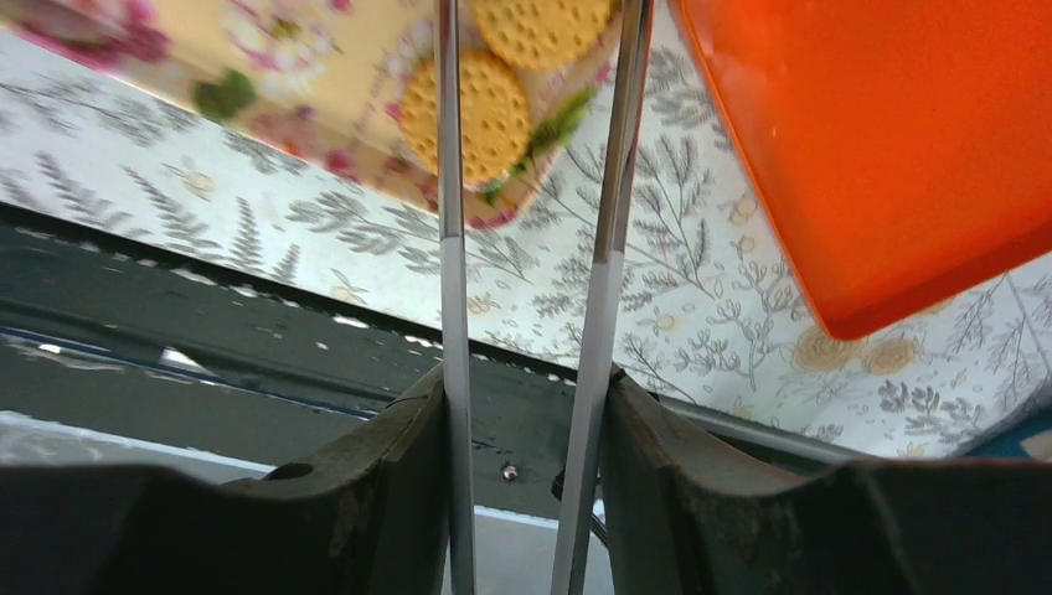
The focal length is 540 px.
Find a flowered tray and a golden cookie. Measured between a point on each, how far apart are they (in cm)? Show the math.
Flowered tray: at (290, 68), depth ≈ 19.2 cm
Golden cookie: at (539, 31), depth ≈ 18.1 cm
Gap in the image plane ≈ 9.0 cm
Depth gap = 19.2 - 18.1 = 1.1 cm
Distance = √(gap in the image plane² + depth gap²) = √(9.0² + 1.1²) = 9.1 cm
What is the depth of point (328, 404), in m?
0.291
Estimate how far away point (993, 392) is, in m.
0.325
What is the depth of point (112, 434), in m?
0.291
